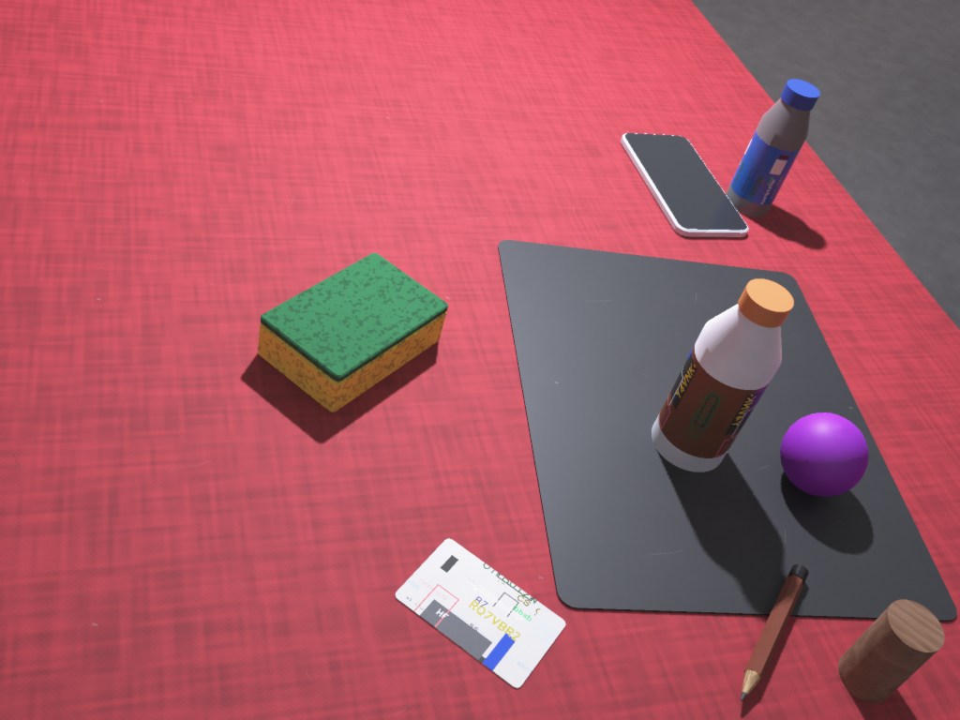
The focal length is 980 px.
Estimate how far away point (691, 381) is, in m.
0.631
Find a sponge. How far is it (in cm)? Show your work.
Location: (351, 330)
Edges: (283, 373), (417, 281)
Apparent span = sqrt((417 - 283)**2 + (373 - 281)**2) = 163 px
Physical span ~ 11.6 cm
Depth = focal length * physical span / apparent span = 980 * 11.6 / 163 = 69.7 cm
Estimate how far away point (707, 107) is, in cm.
106.2
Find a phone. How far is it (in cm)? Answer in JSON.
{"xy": [683, 186], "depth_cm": 91.9}
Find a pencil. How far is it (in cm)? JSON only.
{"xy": [773, 628], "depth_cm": 57.9}
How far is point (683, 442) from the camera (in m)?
0.655
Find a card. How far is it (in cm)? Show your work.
Location: (481, 612)
Edges: (421, 565), (542, 656)
Apparent span = sqrt((542 - 421)**2 + (656 - 565)**2) = 151 px
Physical span ~ 8.6 cm
Depth = focal length * physical span / apparent span = 980 * 8.6 / 151 = 55.8 cm
